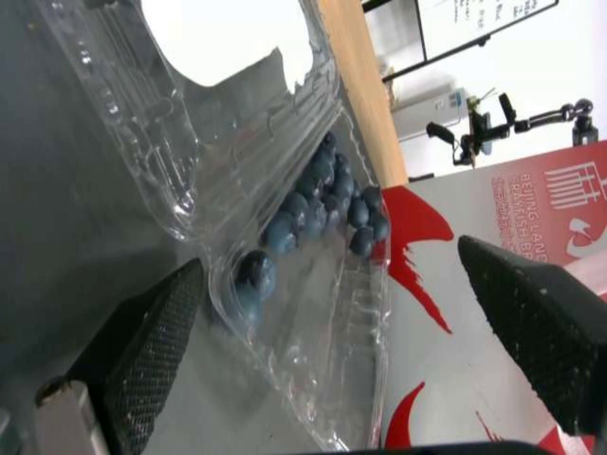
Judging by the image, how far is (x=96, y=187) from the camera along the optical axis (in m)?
0.101

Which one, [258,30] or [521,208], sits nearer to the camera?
[258,30]

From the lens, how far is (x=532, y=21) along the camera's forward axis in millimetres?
2218

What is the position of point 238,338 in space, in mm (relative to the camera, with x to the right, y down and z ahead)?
(-32, 41, 154)

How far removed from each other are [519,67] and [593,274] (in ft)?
9.390

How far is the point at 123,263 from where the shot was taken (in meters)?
0.107

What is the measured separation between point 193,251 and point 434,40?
277.8 cm

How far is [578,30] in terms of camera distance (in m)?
2.175

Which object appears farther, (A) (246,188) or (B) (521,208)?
(B) (521,208)

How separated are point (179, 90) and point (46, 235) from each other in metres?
0.073

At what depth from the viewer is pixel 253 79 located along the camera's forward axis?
19.4 cm

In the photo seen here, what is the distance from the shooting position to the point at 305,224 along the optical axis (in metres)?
0.204

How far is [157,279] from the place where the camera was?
0.386 ft

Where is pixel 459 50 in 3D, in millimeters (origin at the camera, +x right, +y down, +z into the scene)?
(1256, -1077, 2433)

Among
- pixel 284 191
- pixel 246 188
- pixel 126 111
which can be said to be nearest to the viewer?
pixel 126 111

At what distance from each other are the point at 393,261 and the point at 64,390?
12.80 inches

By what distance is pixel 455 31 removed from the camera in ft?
7.706

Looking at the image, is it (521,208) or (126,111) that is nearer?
(126,111)

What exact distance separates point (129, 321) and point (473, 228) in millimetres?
323

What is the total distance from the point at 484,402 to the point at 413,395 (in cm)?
6.4

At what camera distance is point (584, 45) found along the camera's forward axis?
2.219 m

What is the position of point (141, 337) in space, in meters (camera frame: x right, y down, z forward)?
(-0.042, 0.021, 0.079)

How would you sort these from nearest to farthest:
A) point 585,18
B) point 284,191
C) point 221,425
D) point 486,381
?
point 221,425
point 284,191
point 486,381
point 585,18
